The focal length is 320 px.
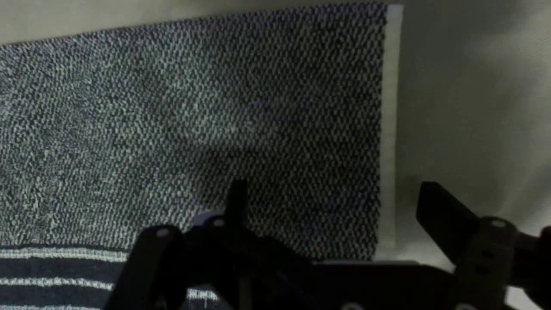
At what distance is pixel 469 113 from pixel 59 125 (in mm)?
247

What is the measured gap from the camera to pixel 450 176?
0.575ft

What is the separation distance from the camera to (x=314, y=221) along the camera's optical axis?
0.568 feet

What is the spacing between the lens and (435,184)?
15.1cm

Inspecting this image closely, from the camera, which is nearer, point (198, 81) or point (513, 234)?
point (513, 234)

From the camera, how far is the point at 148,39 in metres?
0.186

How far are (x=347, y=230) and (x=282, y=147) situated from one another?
0.057 m

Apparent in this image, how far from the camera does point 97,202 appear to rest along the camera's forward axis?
0.191 m

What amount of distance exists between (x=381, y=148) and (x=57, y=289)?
21.8 cm

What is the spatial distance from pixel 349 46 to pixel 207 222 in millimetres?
116

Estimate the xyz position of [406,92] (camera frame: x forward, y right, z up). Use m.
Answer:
(0.176, 0.073, 0.036)

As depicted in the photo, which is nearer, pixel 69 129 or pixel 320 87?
pixel 320 87

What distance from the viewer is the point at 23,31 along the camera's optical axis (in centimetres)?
21.6

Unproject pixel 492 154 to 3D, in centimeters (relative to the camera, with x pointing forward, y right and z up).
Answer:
(17.1, 11.8, 0.1)

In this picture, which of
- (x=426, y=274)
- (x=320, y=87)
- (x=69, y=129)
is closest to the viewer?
(x=426, y=274)

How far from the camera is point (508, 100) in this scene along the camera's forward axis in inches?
6.66

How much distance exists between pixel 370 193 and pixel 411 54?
0.264 feet

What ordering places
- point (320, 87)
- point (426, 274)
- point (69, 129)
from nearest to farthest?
point (426, 274)
point (320, 87)
point (69, 129)

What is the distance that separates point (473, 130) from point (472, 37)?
50mm

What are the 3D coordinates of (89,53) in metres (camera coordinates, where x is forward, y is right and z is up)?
(0.193, -0.114, 0.063)

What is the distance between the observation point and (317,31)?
0.169 meters

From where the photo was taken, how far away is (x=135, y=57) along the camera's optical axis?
18.7 cm
